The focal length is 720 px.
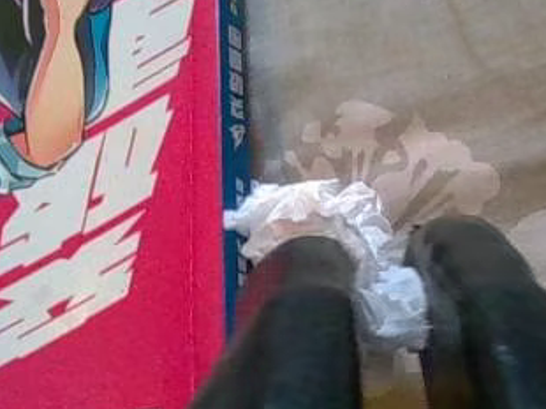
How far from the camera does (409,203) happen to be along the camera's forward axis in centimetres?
13.0

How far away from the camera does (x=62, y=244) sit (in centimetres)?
14.0

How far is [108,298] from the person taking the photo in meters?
0.133

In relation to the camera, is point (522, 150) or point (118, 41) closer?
point (522, 150)

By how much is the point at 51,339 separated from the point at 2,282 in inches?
0.63

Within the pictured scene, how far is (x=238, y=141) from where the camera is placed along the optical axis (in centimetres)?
14.0

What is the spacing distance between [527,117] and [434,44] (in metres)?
0.025

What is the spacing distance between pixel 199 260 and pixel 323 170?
0.096ft

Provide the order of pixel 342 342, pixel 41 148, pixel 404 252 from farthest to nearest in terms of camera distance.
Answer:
pixel 41 148, pixel 404 252, pixel 342 342

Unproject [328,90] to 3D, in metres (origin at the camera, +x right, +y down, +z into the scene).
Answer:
(0.011, -0.023, 0.145)

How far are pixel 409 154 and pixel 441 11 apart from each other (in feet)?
0.107

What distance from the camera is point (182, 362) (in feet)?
0.407

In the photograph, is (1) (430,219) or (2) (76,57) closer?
(1) (430,219)

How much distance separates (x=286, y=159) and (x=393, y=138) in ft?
0.071

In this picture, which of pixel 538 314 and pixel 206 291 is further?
pixel 206 291

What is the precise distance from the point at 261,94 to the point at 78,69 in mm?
38

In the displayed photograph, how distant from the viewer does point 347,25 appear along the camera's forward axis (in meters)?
0.149

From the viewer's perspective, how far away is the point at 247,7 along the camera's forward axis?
15.9 cm

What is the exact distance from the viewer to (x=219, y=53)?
14.6 centimetres

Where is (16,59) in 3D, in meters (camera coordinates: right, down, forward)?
(-0.053, -0.030, 0.160)

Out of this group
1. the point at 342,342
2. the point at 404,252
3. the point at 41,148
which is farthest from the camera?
the point at 41,148

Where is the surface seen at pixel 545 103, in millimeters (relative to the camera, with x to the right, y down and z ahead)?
(51, -19, 129)

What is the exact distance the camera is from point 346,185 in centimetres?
13.4
